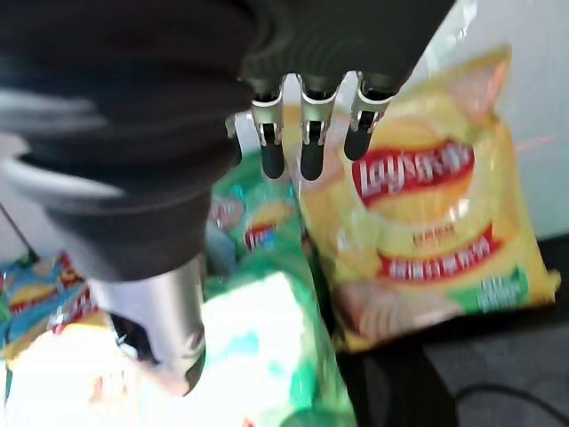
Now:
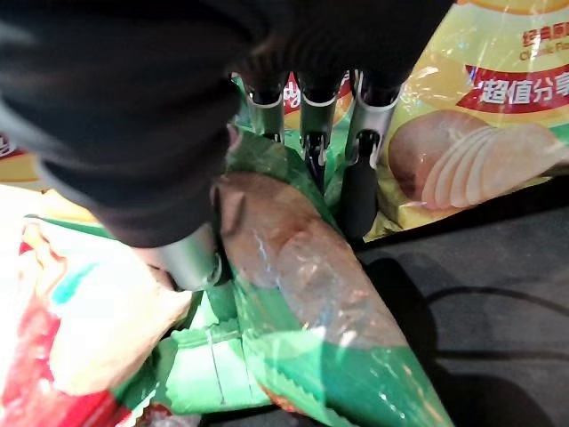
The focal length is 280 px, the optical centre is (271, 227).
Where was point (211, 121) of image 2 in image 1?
on the gripper
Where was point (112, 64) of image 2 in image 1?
on the gripper
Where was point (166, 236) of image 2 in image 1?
on the gripper
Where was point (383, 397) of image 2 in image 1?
out of view
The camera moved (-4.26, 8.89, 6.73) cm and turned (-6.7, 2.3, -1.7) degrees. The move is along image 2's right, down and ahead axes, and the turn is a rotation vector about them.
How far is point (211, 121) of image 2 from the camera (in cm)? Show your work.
In image 1: it moves with the camera, so can't triangulate
Depth by eye: about 5.4 cm
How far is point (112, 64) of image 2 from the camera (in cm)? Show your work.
In image 1: it moves with the camera, so can't triangulate
Depth by eye: about 3.8 cm
